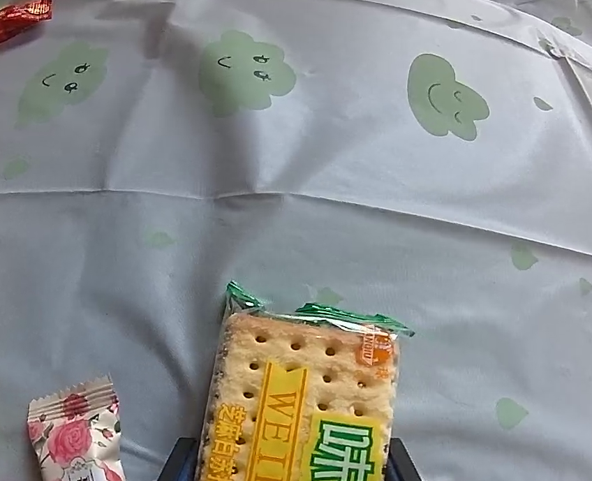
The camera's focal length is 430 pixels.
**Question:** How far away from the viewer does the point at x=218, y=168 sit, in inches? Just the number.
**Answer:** 6.3

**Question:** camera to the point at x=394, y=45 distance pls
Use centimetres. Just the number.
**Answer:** 21.9

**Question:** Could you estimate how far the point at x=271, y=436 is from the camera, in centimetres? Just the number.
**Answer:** 9.6

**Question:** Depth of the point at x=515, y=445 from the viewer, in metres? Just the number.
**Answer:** 0.117

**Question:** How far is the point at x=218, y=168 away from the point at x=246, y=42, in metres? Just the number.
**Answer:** 0.087

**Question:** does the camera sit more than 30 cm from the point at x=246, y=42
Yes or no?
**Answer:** no

